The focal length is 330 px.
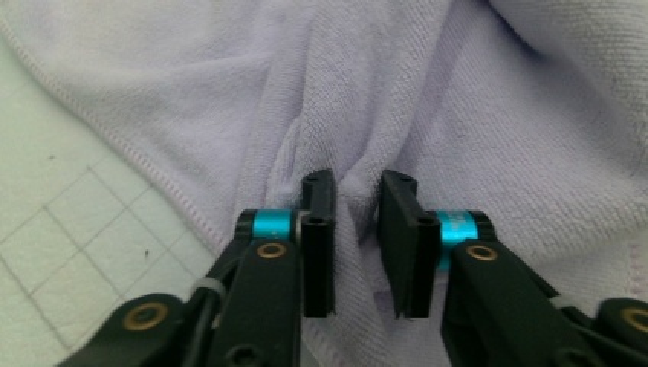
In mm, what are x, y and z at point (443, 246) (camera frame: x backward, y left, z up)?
(-79, -29, -15)

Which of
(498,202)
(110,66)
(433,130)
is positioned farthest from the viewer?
(110,66)

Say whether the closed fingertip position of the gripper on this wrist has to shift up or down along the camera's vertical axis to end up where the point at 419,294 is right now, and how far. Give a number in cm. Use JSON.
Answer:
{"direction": "down", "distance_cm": 1.8}

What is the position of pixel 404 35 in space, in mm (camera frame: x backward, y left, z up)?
(-108, -26, 48)

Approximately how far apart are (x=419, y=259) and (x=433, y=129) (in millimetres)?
60

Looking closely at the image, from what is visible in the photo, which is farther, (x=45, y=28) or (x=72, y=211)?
(x=45, y=28)

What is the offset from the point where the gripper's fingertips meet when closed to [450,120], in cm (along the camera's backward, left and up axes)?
(-0.4, -3.5, 3.0)

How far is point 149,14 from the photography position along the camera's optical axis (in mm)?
158

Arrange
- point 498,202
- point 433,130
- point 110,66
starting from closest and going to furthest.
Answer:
point 498,202 → point 433,130 → point 110,66

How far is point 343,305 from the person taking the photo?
0.088 meters

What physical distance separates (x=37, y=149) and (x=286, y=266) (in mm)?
129

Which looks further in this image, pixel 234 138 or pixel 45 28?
pixel 45 28

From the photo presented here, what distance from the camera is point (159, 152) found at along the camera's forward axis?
0.419 feet

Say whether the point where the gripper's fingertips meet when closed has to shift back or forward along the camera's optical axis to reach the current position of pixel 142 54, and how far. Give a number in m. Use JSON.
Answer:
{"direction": "forward", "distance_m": 0.034}

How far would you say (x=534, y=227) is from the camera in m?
0.092

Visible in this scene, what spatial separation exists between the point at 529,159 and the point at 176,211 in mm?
118

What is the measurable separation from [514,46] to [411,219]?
106 mm

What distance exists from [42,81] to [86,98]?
1.00 inches

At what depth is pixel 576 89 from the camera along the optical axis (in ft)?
0.370

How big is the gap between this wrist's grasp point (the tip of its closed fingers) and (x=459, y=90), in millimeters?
58

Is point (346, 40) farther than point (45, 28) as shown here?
No

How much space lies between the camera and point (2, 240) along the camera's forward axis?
0.116 metres

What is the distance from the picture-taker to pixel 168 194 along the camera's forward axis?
0.121 m

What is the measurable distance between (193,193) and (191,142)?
21 mm

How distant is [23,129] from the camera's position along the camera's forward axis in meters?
0.134

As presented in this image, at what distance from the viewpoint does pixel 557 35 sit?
0.373 feet

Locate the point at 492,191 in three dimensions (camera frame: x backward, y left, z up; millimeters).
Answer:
(-100, -51, -2)
